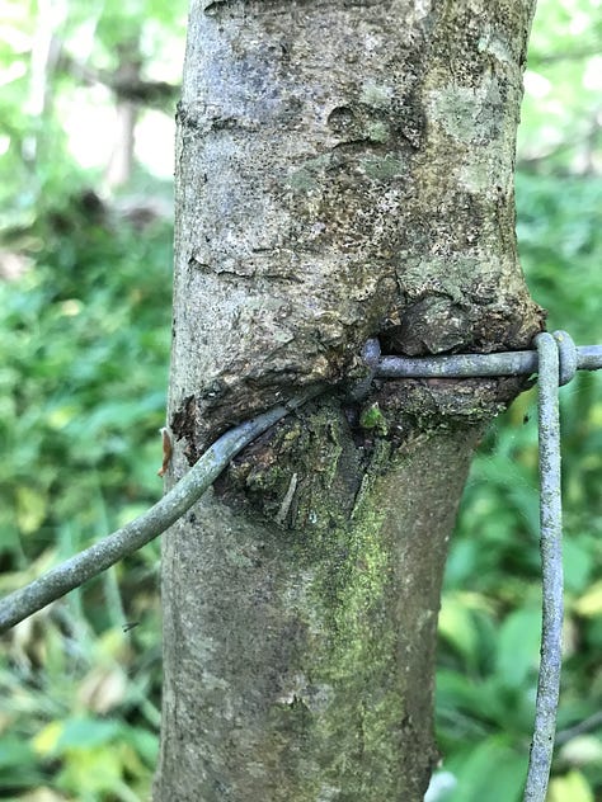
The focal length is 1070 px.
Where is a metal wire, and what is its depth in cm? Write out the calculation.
Location: (548, 561)
Endpoints: (544, 801), (559, 333)
Span in the image = sqrt((559 - 544)^2 + (801 - 333)^2) = 468 px
Physical span: about 6.7 cm
Depth = focal length * physical span / span in the image = 1070 * 6.7 / 468 = 15.3 cm
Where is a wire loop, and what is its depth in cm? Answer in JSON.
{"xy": [565, 355], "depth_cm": 16.3}
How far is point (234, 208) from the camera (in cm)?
15.1
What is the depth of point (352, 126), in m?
0.148
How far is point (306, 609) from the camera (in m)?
0.166
